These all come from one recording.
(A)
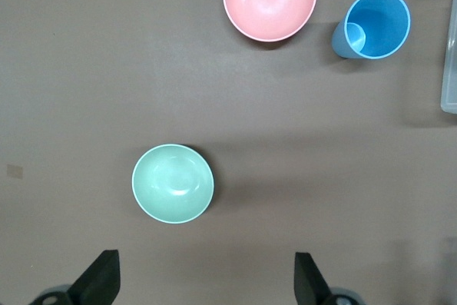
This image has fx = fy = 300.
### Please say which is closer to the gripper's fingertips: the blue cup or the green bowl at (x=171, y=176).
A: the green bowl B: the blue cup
A: the green bowl

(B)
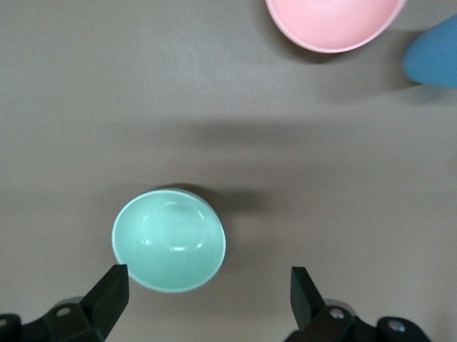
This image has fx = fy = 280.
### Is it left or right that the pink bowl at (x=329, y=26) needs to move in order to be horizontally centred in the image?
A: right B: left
B: left

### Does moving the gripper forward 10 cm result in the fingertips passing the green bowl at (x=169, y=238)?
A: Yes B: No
B: No

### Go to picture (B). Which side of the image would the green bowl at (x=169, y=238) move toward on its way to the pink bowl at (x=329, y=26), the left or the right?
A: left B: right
B: right

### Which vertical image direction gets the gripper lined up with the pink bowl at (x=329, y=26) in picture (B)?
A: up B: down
A: up

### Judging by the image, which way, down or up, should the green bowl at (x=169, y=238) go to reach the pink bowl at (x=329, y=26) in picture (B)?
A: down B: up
B: up

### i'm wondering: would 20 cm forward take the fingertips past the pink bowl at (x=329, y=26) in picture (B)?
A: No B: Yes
B: Yes

